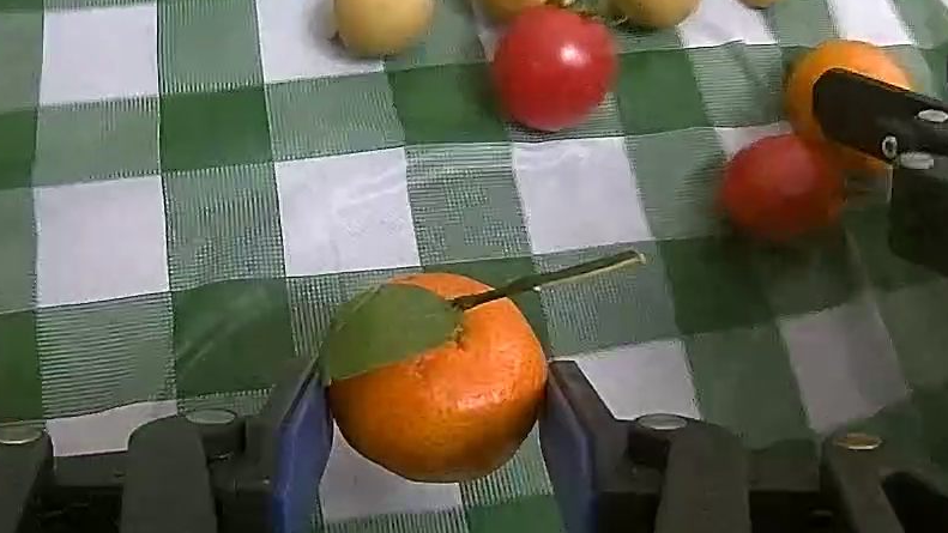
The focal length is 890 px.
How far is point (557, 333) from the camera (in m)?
0.208
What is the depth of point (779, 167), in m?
0.216
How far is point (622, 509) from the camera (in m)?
0.095
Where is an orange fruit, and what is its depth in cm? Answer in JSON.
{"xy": [447, 415], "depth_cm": 12.7}
